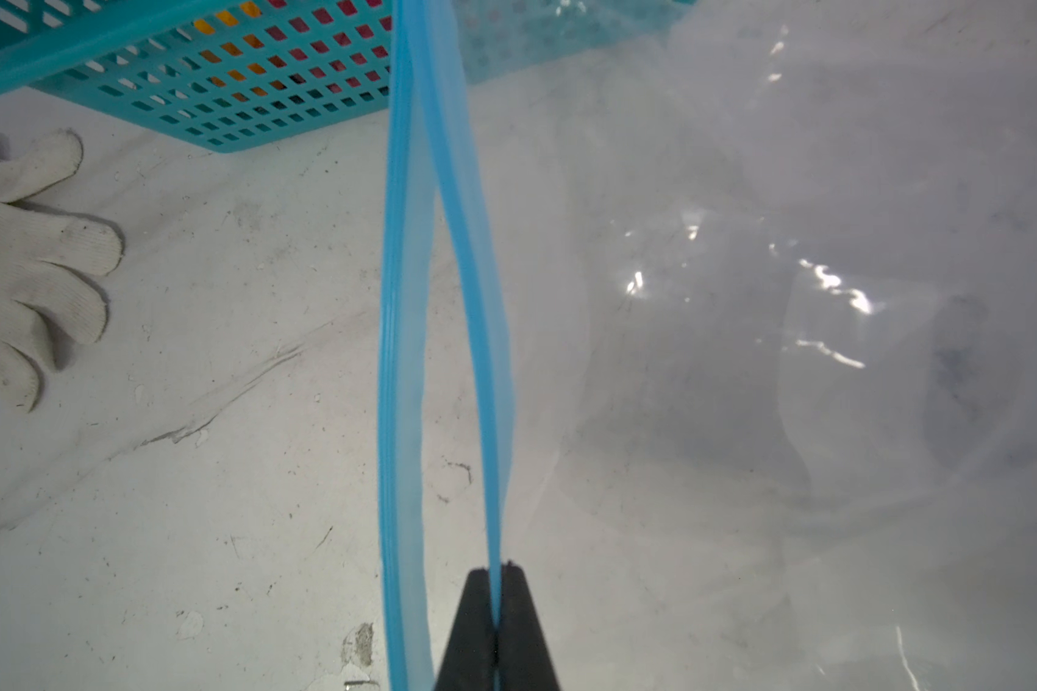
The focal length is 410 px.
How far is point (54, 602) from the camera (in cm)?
24.5
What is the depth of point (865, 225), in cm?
17.5
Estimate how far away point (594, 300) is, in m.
0.196
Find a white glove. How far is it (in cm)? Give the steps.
Position in the image: (8, 278)
Edges: (17, 159), (17, 407)
Span in pixels = 407 − 159 = 248 px
Actual span ≈ 16.5 cm
Distance from the camera = focal length × actual span / span in pixels = 410 × 16.5 / 248 = 27.3 cm
